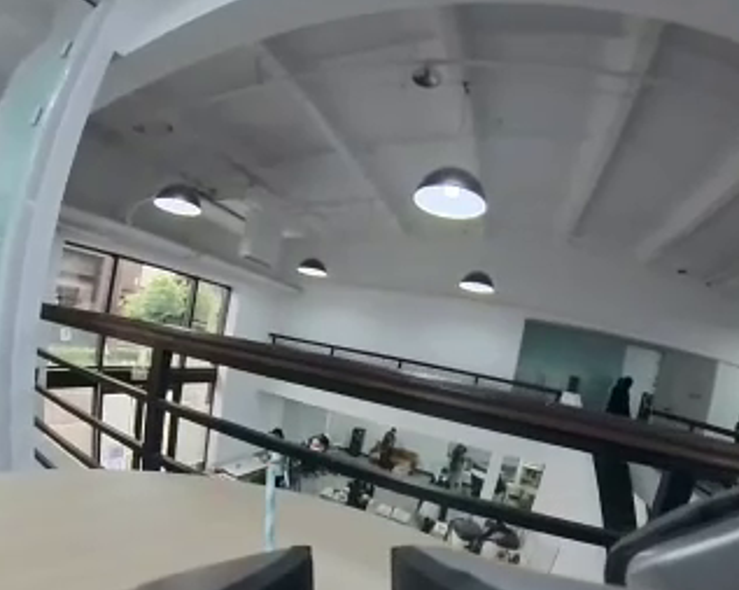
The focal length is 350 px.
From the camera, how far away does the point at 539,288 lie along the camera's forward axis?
6.267 m

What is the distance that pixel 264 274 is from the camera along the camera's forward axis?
22.029ft

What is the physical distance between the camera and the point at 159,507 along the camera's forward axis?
387 millimetres

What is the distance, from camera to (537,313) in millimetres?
6237

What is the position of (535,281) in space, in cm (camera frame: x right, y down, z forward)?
(304.2, -33.9, 630.2)

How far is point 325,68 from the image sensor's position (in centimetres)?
325.9

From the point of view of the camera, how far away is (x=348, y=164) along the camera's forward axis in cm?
476.4

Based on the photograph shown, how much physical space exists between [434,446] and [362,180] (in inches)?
201.97

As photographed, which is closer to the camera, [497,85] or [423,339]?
[497,85]

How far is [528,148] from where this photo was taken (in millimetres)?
4144

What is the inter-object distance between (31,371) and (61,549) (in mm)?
1353

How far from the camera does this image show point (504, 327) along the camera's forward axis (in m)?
6.432

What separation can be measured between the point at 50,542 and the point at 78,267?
5.546m

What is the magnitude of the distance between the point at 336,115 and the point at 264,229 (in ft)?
5.761

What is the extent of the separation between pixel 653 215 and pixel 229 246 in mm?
6878

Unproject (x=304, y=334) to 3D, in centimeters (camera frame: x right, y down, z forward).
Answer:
(-144.9, 85.3, 770.9)

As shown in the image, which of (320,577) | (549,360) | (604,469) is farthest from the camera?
(549,360)

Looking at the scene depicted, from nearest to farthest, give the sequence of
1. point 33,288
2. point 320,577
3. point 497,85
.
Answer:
point 320,577 → point 33,288 → point 497,85

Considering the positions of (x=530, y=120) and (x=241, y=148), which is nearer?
(x=530, y=120)

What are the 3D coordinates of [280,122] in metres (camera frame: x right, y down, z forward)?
(-1.013, -2.072, 4.074)

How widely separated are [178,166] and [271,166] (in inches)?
54.03

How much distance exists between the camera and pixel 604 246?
5.943 metres

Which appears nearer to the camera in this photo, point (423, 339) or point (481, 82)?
point (481, 82)
